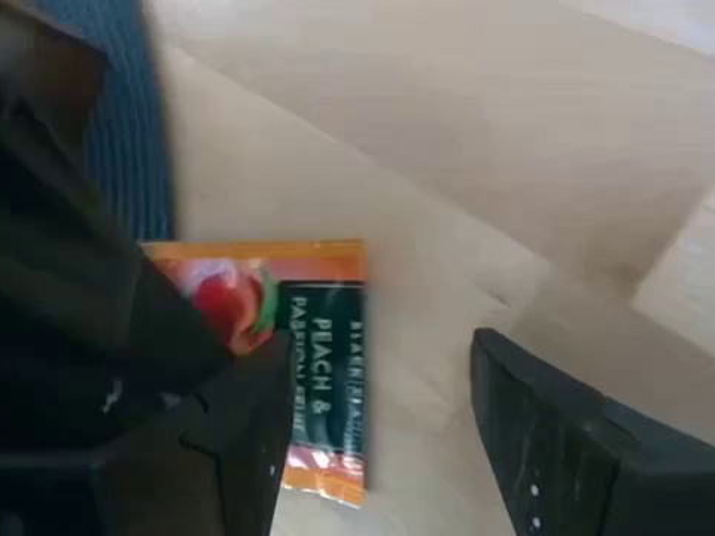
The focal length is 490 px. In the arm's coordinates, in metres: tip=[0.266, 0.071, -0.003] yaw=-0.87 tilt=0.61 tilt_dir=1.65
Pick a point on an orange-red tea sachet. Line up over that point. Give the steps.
Orange-red tea sachet: at (316, 374)
Spot straight below the gripper: (400, 345)
Error right in the image ≈ -0.022 m
Error up in the image ≈ -0.009 m
Image right, in the arm's axes = (cos(yaw), sin(yaw)) = (cos(-0.87), sin(-0.87)) = (0.645, -0.764)
Image up, in the arm's axes = (-sin(yaw), cos(yaw)) = (0.764, 0.645)
Move = error right × image right + error up × image up = -0.022 × (0.645, -0.764) + (-0.009) × (0.764, 0.645) = (-0.021, 0.011) m
Target = tip + move = (0.266, 0.071) + (-0.021, 0.011) = (0.245, 0.082) m
Distance to move = √((-0.021)² + 0.011²) = 0.024 m
Lined up before the move (within 0.02 m)? 0.024 ≥ 0.02, so no
